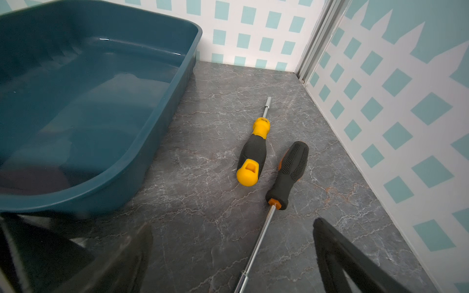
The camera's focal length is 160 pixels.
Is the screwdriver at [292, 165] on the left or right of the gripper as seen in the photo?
Right
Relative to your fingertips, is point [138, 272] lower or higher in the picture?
Lower
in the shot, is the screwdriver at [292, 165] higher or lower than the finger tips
Higher
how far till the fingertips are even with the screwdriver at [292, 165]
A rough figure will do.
~11 centimeters
